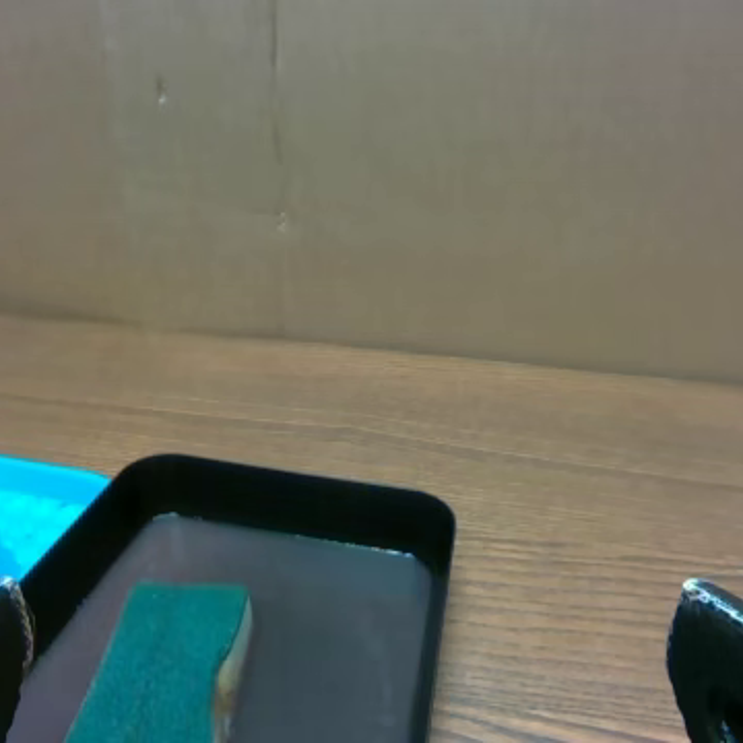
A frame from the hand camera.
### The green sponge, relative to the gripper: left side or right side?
left

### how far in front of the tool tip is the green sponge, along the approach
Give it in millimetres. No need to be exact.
106 mm

